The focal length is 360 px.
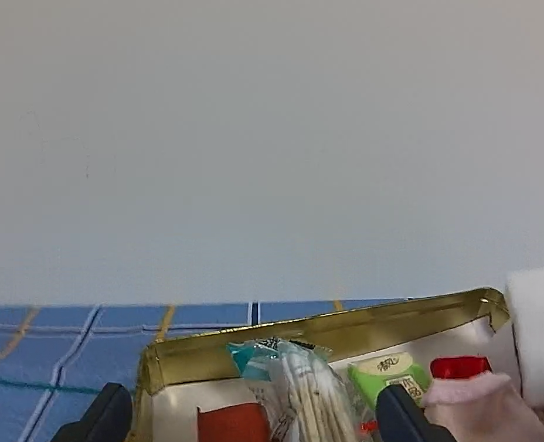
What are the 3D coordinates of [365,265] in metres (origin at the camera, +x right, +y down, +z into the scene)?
(0.092, 0.042, 0.345)

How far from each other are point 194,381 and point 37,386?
0.404ft

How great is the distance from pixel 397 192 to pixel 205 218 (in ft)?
0.582

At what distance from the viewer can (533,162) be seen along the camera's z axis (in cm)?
31.2

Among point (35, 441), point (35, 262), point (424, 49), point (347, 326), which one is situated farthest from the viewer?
point (35, 262)

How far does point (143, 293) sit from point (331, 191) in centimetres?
20.8

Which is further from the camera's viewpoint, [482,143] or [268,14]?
[482,143]

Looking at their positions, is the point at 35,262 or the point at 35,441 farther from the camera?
the point at 35,262

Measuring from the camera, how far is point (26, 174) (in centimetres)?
30.0

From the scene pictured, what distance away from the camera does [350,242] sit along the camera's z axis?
1.107ft

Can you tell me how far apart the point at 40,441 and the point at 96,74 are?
11.51 inches

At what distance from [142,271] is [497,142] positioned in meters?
0.378

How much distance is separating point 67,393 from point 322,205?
26.0cm

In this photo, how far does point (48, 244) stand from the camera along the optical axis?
323 millimetres

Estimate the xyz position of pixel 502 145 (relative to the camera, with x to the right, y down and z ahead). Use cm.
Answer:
(23.1, -8.7, 30.7)

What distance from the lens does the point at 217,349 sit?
0.215m

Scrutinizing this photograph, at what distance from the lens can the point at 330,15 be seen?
0.270m

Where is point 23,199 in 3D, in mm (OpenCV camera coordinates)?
(-251, -34, 307)

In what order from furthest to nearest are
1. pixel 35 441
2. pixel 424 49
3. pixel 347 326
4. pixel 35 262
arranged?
pixel 35 262 → pixel 424 49 → pixel 347 326 → pixel 35 441

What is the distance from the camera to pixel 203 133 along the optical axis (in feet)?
0.987

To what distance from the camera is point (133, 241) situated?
32.8 cm

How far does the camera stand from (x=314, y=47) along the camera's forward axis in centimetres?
28.0

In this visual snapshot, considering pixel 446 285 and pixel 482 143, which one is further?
pixel 446 285
